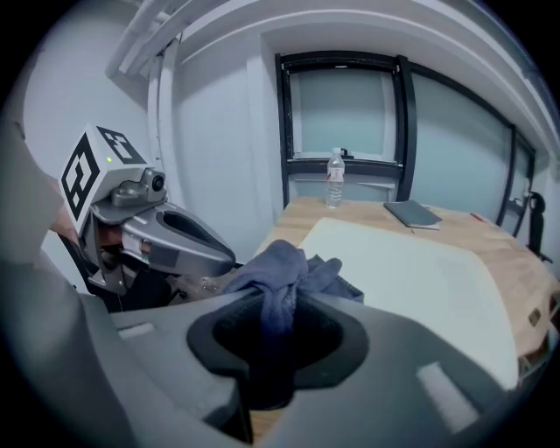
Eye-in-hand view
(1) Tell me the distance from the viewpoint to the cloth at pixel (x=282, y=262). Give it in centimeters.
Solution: 11.2 cm
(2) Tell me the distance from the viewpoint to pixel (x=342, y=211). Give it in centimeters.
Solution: 47.9 cm
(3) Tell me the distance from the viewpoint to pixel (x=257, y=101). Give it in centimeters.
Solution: 56.9 cm
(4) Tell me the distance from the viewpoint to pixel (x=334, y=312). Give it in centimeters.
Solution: 6.5 cm
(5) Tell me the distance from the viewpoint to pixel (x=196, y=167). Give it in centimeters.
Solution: 87.7 cm
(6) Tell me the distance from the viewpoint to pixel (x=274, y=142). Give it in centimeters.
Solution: 77.2 cm
